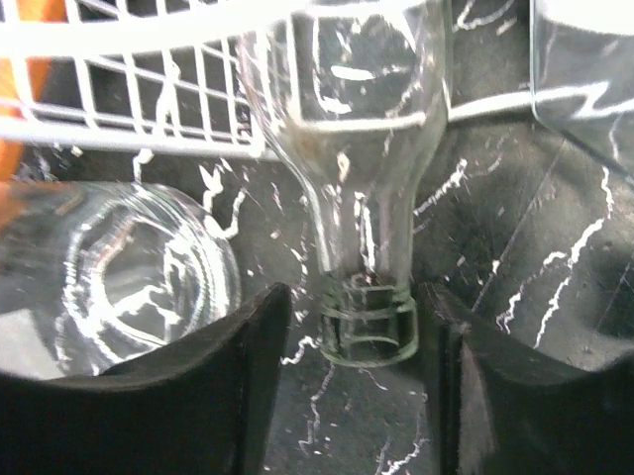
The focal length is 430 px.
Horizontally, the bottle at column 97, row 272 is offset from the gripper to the left.
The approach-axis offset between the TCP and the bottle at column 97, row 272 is 38 mm.
